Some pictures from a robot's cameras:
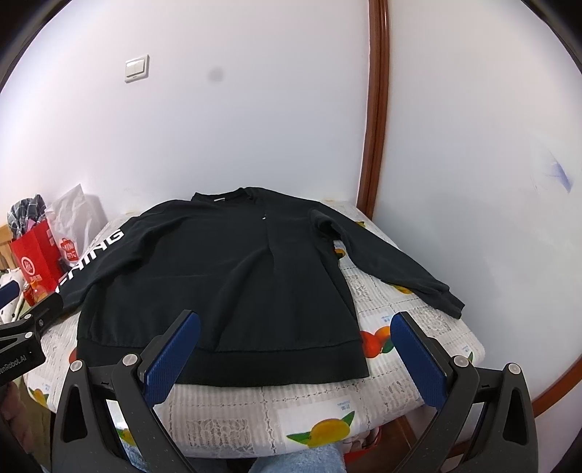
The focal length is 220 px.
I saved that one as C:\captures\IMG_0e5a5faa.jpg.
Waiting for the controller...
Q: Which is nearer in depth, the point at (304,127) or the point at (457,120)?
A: point at (457,120)
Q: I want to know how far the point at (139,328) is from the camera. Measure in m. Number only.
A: 0.303
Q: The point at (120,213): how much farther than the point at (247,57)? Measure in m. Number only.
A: 0.174
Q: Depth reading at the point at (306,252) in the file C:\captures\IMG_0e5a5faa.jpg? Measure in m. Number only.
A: 0.492
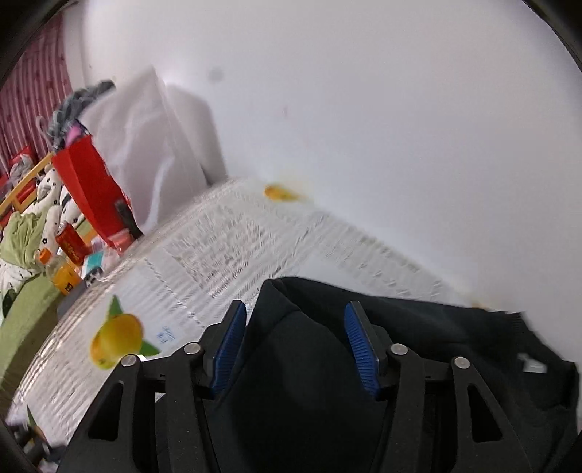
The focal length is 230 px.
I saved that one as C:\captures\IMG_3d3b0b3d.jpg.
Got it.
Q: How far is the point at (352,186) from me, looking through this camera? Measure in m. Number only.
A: 0.242
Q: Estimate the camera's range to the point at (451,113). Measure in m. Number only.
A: 0.125
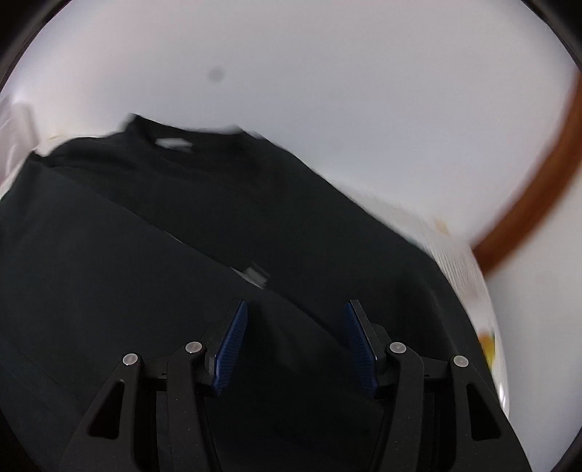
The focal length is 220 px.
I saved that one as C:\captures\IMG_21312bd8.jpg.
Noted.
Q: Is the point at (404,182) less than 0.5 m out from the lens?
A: Yes.
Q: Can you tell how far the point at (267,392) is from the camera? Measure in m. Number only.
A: 0.102
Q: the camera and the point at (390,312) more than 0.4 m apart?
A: No.
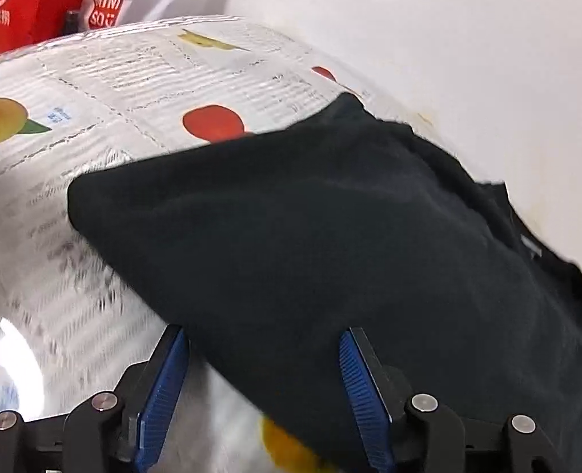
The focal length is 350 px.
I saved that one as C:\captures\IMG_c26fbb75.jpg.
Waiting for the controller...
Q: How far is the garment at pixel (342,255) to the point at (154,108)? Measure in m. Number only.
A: 0.176
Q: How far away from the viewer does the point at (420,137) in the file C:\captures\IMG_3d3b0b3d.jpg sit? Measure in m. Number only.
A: 0.159
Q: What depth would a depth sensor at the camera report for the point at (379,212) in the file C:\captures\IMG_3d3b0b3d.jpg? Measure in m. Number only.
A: 0.232
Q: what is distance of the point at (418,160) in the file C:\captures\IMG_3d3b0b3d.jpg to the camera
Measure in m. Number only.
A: 0.172
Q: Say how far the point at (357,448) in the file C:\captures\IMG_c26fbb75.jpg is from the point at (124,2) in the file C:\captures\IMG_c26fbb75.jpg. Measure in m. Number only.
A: 0.627
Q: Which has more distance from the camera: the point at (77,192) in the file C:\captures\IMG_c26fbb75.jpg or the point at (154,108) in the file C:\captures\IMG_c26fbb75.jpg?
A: point at (154,108) in the file C:\captures\IMG_c26fbb75.jpg
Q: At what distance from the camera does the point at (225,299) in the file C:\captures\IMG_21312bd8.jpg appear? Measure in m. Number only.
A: 0.133
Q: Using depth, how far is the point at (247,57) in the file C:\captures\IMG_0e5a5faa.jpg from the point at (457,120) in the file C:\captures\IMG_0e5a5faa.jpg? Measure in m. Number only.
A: 0.630
